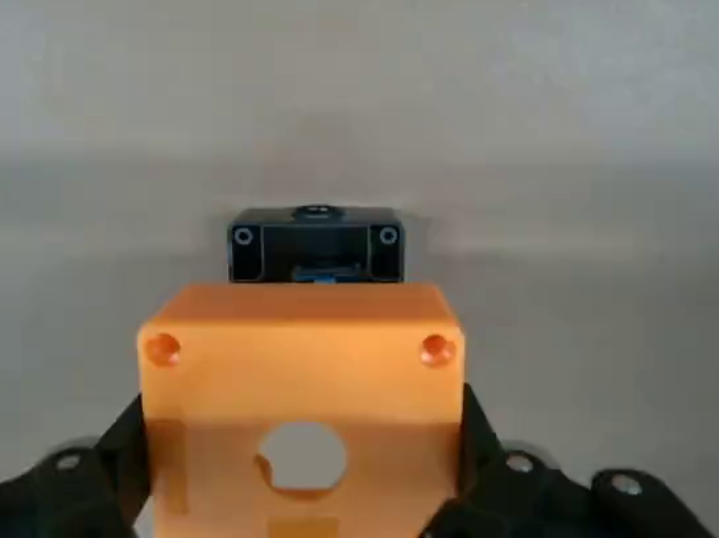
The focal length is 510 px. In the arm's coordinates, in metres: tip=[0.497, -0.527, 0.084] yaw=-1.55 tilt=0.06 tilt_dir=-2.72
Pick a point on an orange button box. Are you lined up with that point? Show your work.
Orange button box: pixel (301, 380)
Going straight down, the gripper lands at: (320, 303)
Gap right in the picture ≈ -0.001 m
Gap up in the picture ≈ 0.022 m, after correcting for the viewing angle (in raw pixels, the point is below the landing spot)
Picture right, in the arm's axes = (cos(yaw), sin(yaw)) = (cos(-1.55), sin(-1.55)) = (0.021, -1.000)
Picture up, in the arm's axes = (-sin(yaw), cos(yaw)) = (1.000, 0.021)
Move = gap right × picture right + gap up × picture up = -0.001 × (0.021, -1.000) + 0.022 × (1.000, 0.021) = (0.022, 0.001) m
Target = tip + move = (0.497, -0.527) + (0.022, 0.001) = (0.519, -0.526) m
Length of the move = √(0.022² + 0.001²) = 0.022 m
Lined up (within 0.02 m)? 0.022 ≥ 0.02, so no
